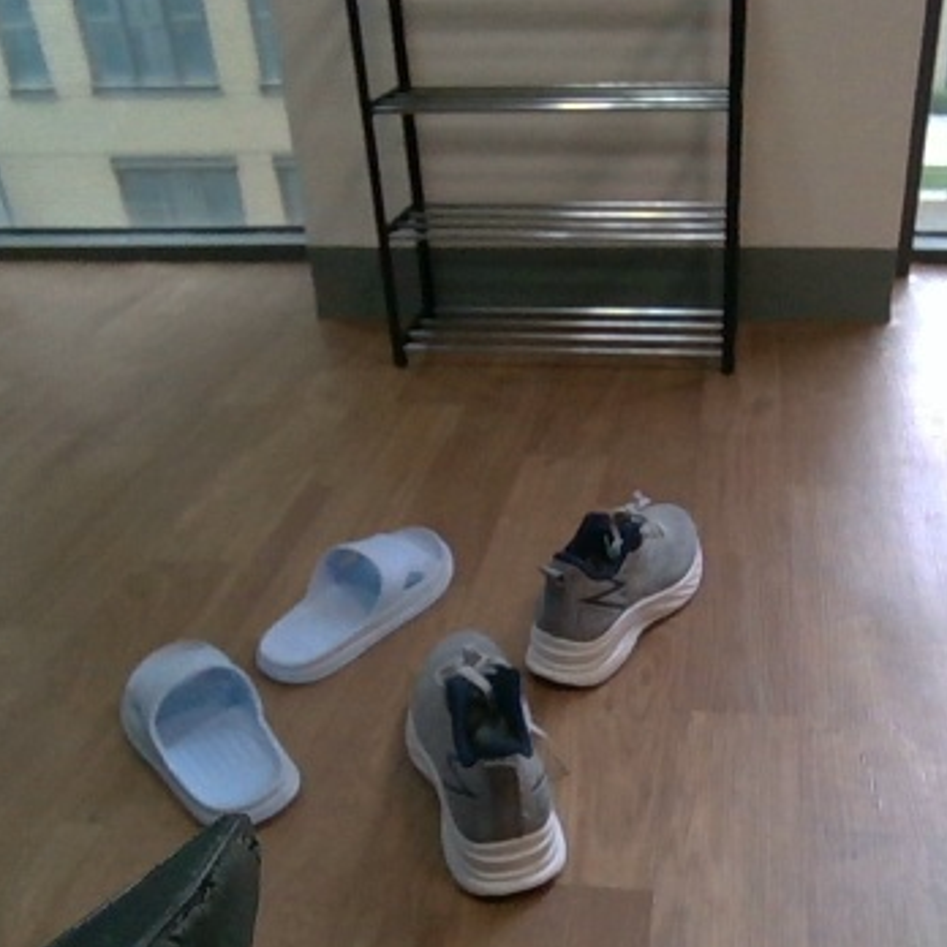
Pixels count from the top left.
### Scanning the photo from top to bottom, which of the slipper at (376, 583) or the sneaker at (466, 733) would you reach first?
The slipper

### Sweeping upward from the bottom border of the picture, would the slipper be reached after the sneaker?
Yes

